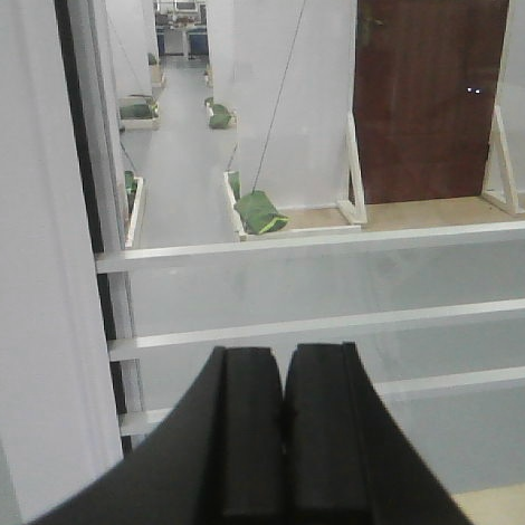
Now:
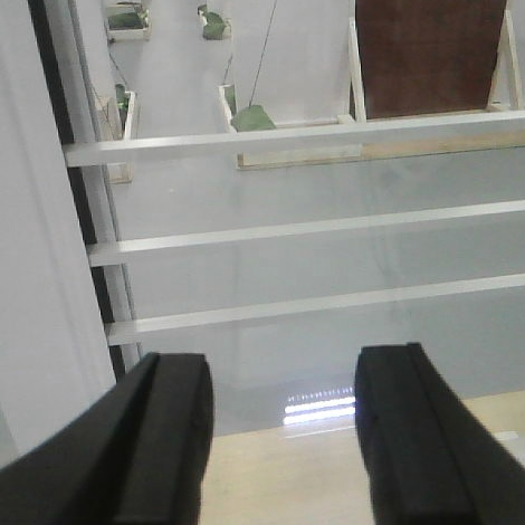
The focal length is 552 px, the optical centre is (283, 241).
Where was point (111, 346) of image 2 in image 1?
[122, 437]
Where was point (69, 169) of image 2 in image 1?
[98, 275]
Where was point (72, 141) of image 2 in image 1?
[101, 250]
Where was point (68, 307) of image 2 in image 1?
[85, 400]
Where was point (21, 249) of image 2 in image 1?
[46, 345]
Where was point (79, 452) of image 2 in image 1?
on the gripper
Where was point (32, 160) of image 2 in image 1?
[63, 265]
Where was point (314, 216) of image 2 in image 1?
[319, 312]
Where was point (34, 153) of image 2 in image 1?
[64, 259]
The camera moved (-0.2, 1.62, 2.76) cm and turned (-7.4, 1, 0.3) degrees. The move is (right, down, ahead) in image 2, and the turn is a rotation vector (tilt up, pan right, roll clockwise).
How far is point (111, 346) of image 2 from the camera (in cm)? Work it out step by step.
Match in image 1: (122, 437)
Lens distortion: small
Without the rotation = (122, 437) rotated by (7.4, -1, -0.3) degrees = (118, 361)
Parallax in y = 361 - 346 = 15 px
Pixels from centre = 361 - 241 = 120 px
Depth = (focal length * move down - pixels from centre * move ahead) / parallax = (552 * 1.62 - 120 * 2.76) / 15 = (894.24 - 331.2) / 15 = 563.04 / 15 = 37.5 cm
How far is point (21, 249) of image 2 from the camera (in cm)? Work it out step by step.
Match in image 1: (46, 345)
Lens distortion: small
Without the rotation = (46, 345) rotated by (7.4, -1, -0.3) degrees = (39, 274)
Parallax in y = 274 - 249 = 25 px
Pixels from centre = 274 - 241 = 33 px
Depth = (focal length * move down - pixels from centre * move ahead) / parallax = (552 * 1.62 - 33 * 2.76) / 25 = (894.24 - 91.08) / 25 = 803.16 / 25 = 32.1 cm
